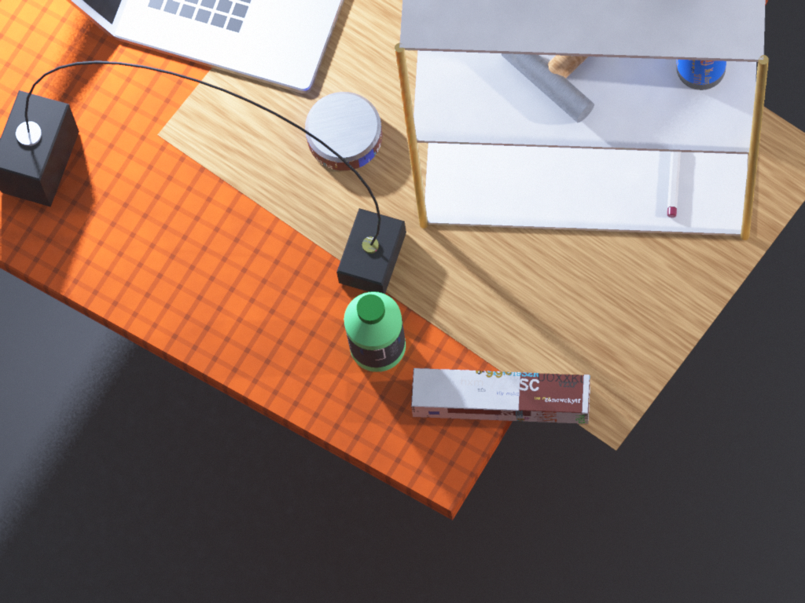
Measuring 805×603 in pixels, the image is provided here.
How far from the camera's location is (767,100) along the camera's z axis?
15.642 feet

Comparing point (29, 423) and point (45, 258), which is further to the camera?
point (29, 423)

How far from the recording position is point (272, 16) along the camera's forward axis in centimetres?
403.7

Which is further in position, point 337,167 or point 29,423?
point 29,423

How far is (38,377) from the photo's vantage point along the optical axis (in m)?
4.694

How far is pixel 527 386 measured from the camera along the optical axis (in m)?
3.845

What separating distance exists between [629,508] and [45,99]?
42.06 inches

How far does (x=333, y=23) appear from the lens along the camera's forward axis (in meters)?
4.031

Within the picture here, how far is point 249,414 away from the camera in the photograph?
15.291 ft

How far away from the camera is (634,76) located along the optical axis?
3.730 metres

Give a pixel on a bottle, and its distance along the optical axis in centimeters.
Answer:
(375, 331), 380.8 centimeters

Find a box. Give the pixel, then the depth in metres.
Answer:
(501, 396), 3.843 metres

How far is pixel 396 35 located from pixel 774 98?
0.893 m

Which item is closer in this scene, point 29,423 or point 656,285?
point 656,285

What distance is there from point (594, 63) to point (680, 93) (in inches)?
3.77

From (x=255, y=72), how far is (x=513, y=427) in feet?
2.668

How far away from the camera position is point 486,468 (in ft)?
15.153

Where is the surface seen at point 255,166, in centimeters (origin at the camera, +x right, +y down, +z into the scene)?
(-16.5, -15.1, 399.0)

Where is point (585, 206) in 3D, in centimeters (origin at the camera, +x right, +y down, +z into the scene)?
(20.3, -10.5, 394.5)
